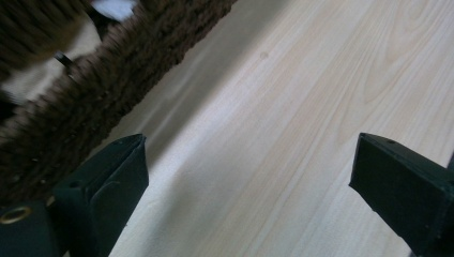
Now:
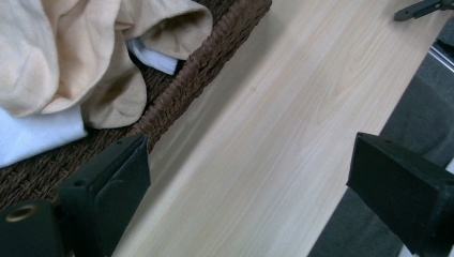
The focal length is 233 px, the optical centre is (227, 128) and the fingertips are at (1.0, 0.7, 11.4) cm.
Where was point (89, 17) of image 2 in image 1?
out of view
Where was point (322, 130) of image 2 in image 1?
[375, 112]
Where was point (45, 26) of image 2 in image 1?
out of view
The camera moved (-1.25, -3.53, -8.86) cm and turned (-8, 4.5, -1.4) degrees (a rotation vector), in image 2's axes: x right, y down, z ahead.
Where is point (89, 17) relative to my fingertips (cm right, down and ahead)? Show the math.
In image 1: out of view, so can't triangulate
Depth by eye ≈ 18.4 cm
Right of the camera ≈ -11.0 cm
Down from the camera ≈ -8.9 cm
Offset = (right, down, depth) - fingertips = (-11.0, -8.9, 18.4) - (1.0, 0.7, 11.4) = (-12.0, -9.6, 7.0) cm
Would the fingertips close on that exact spot? no
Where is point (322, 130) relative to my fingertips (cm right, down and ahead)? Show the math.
In image 1: (375, 112)
Lens distortion: small
Corrected for the turn = (375, 112) rotated by (8, -4.5, 1.4) degrees = (354, 84)
Shift in y = 84 - 130 = -46 px
Pixels from centre = 84 - 128 = -44 px
Depth = (focal length × move down - pixels from centre × move ahead) / shift = (233 × (-3.53) - (-44) × (-8.86)) / (-46) = (-822.49 - 389.84) / (-46) = -1212.33 / (-46) = 26.4 cm
Right of the camera = (x - centre x) × depth / focal length = (322 - 227) × 26.4 / 233 = 10.8 cm
Down from the camera = (y - centre y) × depth / focal length = (130 - 128) × 26.4 / 233 = 0.2 cm
Offset = (right, down, depth) - fingertips = (10.8, 0.2, 26.4) - (1.0, 0.7, 11.4) = (9.8, -0.5, 15.0) cm
Would the fingertips close on that exact spot? no
